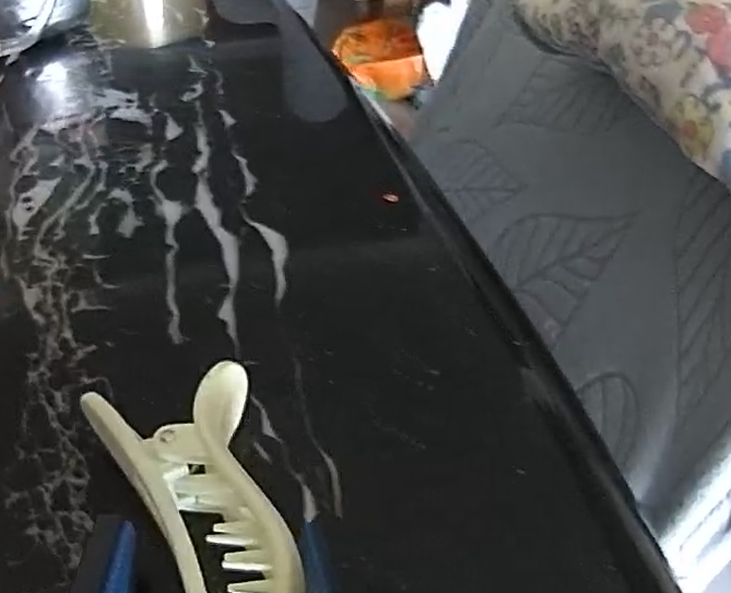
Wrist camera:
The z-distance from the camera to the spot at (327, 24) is 2.297 m.
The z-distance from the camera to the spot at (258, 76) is 0.312 m.
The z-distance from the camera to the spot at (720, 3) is 0.225 m.
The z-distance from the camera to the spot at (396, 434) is 0.155 m.
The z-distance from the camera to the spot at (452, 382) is 0.169 m.
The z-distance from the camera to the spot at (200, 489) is 0.121 m.
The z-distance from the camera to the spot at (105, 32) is 0.366 m.
